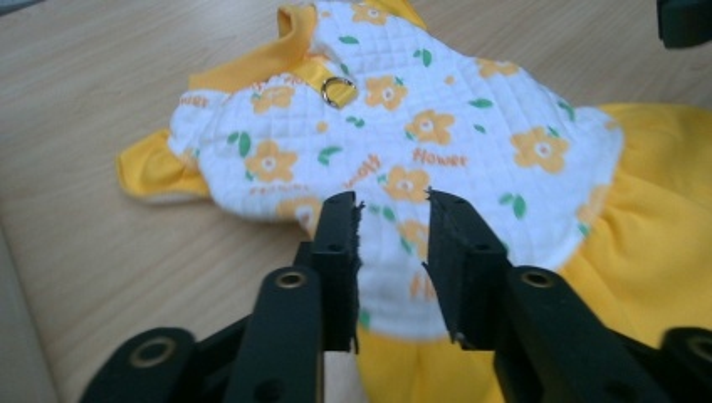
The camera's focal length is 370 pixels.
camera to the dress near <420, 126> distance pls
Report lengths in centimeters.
21.3 centimeters.

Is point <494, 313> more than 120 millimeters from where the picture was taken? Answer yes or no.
No.

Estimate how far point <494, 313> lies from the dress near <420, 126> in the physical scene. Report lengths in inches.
6.0 inches.

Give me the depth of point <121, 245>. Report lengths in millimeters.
195 millimeters.

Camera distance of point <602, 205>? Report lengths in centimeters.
17.7 centimeters.

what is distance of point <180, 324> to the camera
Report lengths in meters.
0.170 meters.

